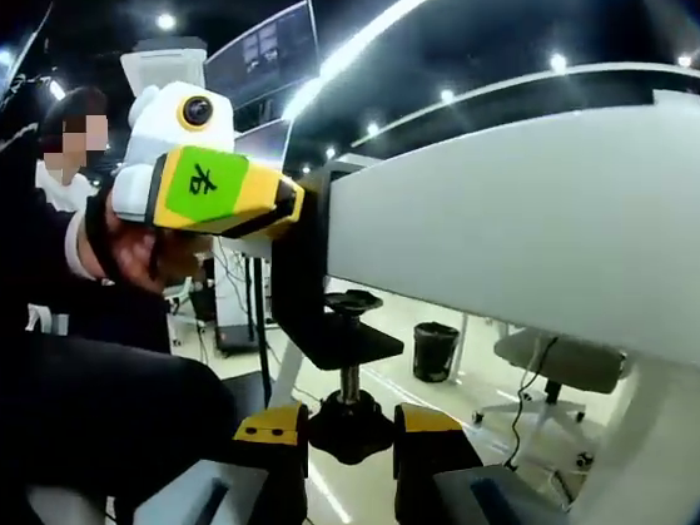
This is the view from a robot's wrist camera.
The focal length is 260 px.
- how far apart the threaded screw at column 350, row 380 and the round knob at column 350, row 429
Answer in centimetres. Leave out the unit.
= 2.1
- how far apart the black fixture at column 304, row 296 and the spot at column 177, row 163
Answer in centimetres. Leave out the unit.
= 5.7
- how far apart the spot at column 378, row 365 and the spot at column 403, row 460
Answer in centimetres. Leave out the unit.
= 159.9
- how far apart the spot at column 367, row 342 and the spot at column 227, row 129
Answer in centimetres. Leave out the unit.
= 15.9
